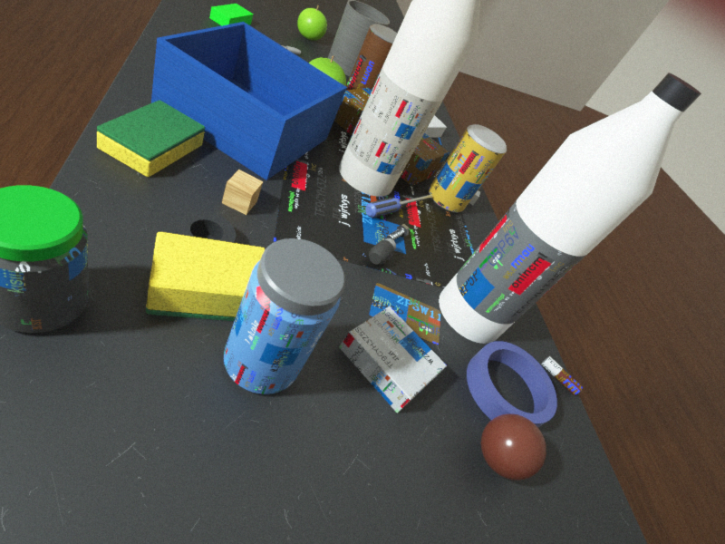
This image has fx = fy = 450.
the battery near column 562, row 375 z distance from camera (cm): 53.2
the plug near column 382, row 251 z-depth (cm): 53.3
farther from lens, the screwdriver near column 388, row 206 or the bottle near column 565, row 213: screwdriver
distance from the bottle near column 565, row 213 to the battery near column 562, row 375 (cm): 22.5
point column 207, row 224 camera depth (cm): 46.3
point column 378, row 294 or point column 235, row 340 farther away: point column 378, row 294
point column 465, row 304-point column 291, row 266 closer to camera: point column 291, row 266
